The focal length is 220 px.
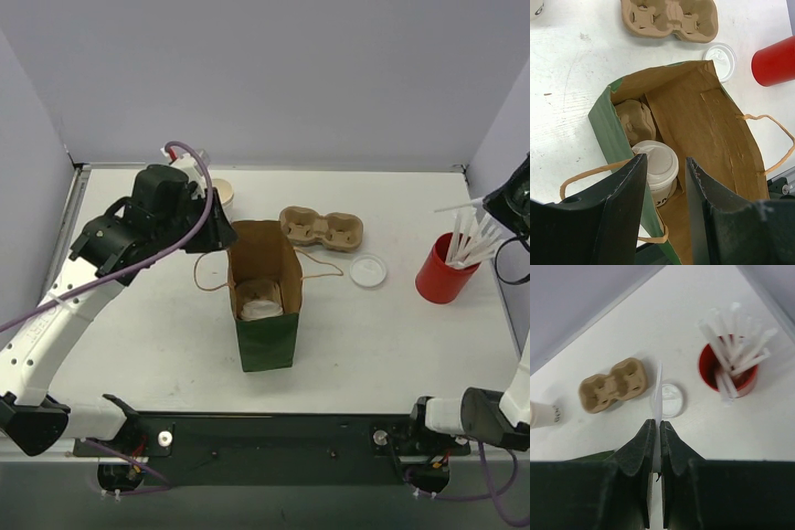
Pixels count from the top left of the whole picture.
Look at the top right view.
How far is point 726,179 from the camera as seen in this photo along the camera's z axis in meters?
0.303

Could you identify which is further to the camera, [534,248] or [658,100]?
[658,100]

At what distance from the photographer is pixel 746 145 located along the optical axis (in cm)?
24.7

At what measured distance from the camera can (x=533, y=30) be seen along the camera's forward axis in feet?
1.280

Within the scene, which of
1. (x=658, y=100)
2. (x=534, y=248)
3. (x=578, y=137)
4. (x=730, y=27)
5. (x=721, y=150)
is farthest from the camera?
(x=730, y=27)

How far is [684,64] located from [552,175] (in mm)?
325

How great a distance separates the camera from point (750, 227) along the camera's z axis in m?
0.033

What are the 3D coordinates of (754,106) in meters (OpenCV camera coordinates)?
(0.256, -0.072, 0.593)

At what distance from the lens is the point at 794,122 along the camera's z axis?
2.161 feet

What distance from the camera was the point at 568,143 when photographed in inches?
16.17

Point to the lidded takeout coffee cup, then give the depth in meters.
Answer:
(657,164), 0.350 meters

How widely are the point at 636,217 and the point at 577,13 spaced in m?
0.431

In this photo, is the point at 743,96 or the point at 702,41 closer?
the point at 702,41

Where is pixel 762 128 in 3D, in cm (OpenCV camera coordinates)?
(28.6, -1.2, 60.5)

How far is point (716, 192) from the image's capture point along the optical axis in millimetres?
83

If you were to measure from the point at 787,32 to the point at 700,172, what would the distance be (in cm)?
73.2

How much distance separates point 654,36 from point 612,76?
4.55 inches

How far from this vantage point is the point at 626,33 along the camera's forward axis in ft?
1.493
